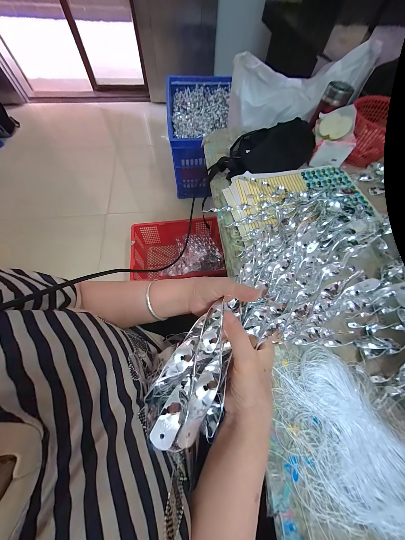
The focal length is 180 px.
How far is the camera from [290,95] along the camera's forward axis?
0.650 meters

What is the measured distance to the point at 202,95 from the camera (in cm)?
143.4

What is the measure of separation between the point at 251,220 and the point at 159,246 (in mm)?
833

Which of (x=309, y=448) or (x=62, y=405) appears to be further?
(x=309, y=448)

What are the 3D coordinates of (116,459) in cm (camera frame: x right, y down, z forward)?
(-6.9, 15.2, 14.6)

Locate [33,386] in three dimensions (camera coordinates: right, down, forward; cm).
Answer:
(-12.7, 8.8, 13.7)

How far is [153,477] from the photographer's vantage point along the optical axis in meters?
0.157

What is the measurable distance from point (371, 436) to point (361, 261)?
0.337 metres

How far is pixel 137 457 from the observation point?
0.157 m

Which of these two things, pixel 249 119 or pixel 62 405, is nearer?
pixel 62 405

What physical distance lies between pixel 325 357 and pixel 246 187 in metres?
0.444

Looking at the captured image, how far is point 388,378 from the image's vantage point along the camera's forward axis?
321 millimetres

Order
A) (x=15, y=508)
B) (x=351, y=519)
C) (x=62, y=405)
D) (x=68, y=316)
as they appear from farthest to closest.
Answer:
(x=351, y=519) > (x=68, y=316) > (x=62, y=405) > (x=15, y=508)

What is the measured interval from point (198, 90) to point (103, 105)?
52.20 inches

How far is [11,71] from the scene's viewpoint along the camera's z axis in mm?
1641

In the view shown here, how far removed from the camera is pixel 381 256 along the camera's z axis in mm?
428

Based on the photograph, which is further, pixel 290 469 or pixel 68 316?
pixel 290 469

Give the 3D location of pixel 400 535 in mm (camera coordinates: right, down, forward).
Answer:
(264, 354, 243)

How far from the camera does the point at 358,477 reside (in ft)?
0.870

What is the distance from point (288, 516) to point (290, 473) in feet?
0.150

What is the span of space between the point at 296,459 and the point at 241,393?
0.670 ft

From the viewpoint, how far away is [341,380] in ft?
1.043

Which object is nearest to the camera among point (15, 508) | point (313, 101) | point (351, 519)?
point (15, 508)
